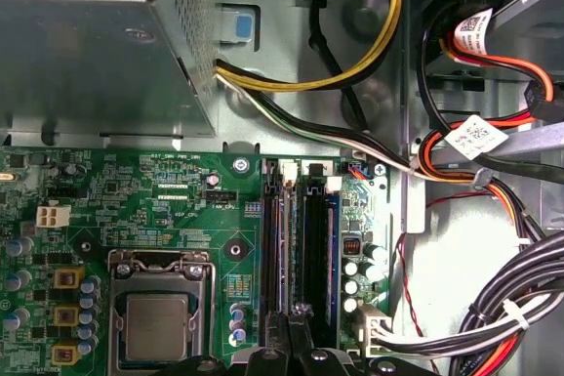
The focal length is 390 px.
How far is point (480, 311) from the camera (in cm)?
16.1
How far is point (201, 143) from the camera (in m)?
0.206
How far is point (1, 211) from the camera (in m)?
0.193
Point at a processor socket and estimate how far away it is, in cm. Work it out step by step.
Location: (158, 323)
Edges: (157, 294), (157, 362)
Span in pixels = 362 - 294 = 68 px
Physical span ≈ 3.3 cm
Distance from the camera = focal length * physical span / span in pixels = 390 * 3.3 / 68 = 18.9 cm
